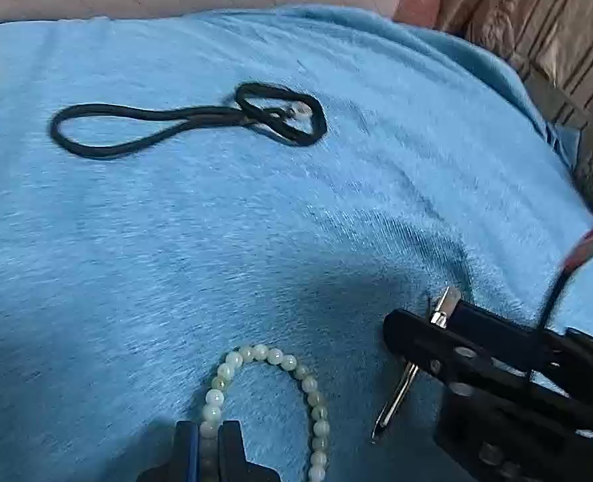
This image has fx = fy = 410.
the blue cloth at (10, 294) z-depth: 113 mm
the spot at (365, 319) → the blue cloth at (10, 294) length: 137 mm
distance to the spot at (393, 248) minus distance to the spot at (135, 320): 69 mm
more remote of the spot at (25, 372) and the spot at (139, 174): The spot at (139, 174)
camera-to-spot at (66, 42) distance: 232 mm
straight-line distance the spot at (25, 372) to the spot at (66, 42): 238 mm
